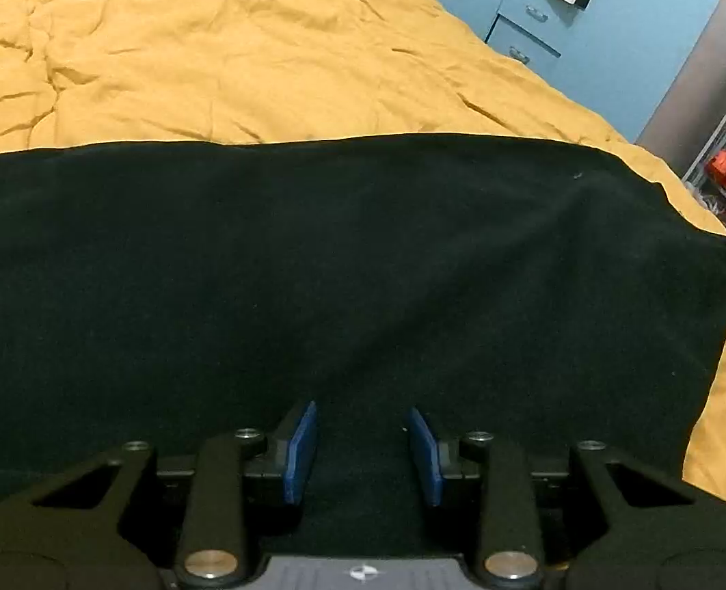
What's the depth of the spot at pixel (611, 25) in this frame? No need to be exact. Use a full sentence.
The spot at pixel (611, 25) appears at a camera distance of 128 cm.
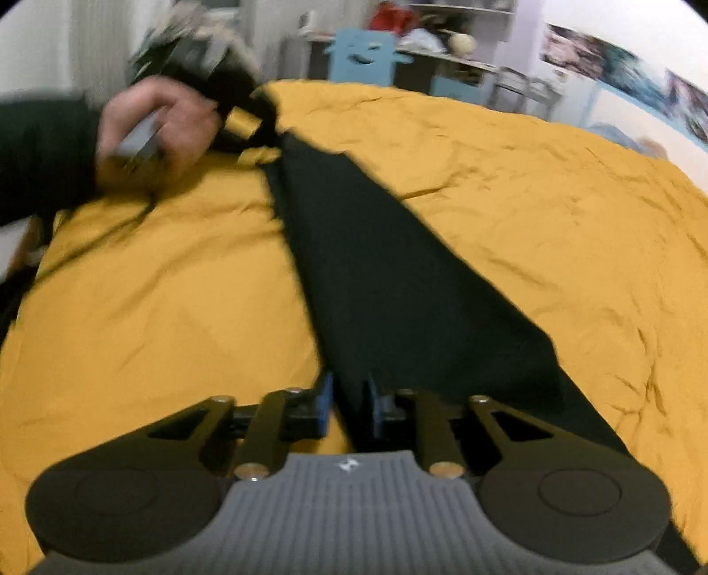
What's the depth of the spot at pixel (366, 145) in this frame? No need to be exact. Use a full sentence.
The spot at pixel (366, 145) appears at a camera distance of 47 cm.
